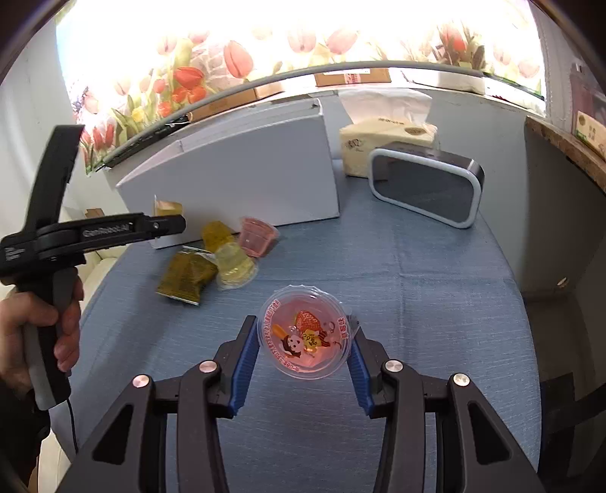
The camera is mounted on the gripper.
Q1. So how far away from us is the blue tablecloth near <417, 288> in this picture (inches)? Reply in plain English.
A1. From the look of it, the blue tablecloth near <417, 288> is 7.0 inches from the camera.

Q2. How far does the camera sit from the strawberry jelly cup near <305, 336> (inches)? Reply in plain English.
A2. Relative to the camera, the strawberry jelly cup near <305, 336> sits at a depth of 4.1 inches.

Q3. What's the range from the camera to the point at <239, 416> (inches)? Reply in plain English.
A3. Relative to the camera, the point at <239, 416> sits at a depth of 5.3 inches.

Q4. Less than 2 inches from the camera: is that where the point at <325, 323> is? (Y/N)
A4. N

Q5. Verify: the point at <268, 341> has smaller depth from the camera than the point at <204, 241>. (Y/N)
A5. Y

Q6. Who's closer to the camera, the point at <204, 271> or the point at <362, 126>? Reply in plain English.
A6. Of the point at <204, 271> and the point at <362, 126>, nearest the camera position is the point at <204, 271>.

